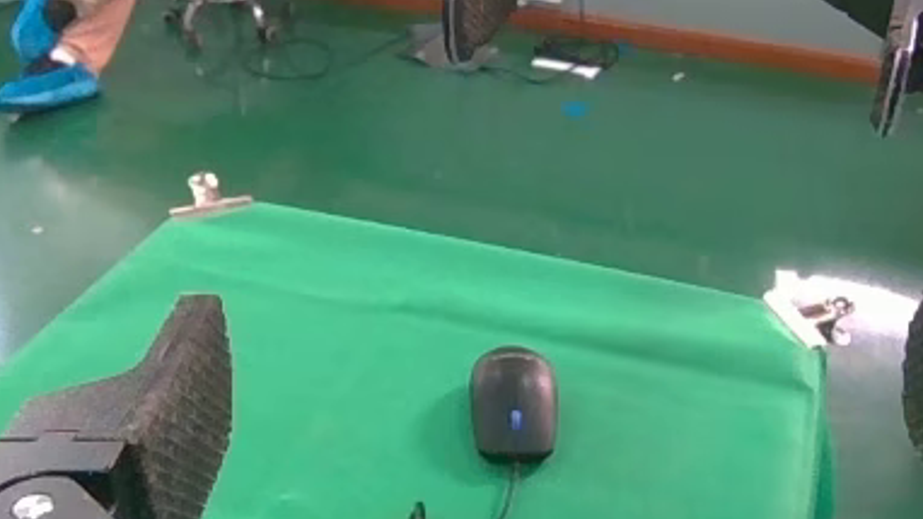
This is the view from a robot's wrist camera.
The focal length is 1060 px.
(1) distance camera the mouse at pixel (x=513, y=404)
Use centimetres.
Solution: 70.2 cm.
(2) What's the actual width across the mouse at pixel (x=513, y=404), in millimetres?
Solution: 58 mm.
